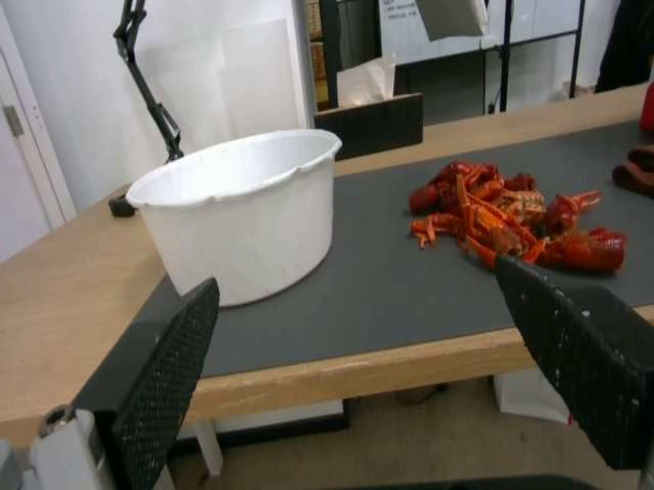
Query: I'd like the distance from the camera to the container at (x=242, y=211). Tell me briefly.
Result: The distance from the camera to the container at (x=242, y=211) is 308 mm.
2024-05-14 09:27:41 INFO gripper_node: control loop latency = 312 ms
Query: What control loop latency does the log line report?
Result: 312 ms
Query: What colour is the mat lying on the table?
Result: The mat is dark grey.
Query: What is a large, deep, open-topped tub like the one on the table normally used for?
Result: It is normally used for holding or carrying things such as food or water.
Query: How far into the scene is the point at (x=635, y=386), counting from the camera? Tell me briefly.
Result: Looking through the camera, the point at (x=635, y=386) is about 62 mm away.
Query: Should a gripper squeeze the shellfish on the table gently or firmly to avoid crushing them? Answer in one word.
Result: Gently
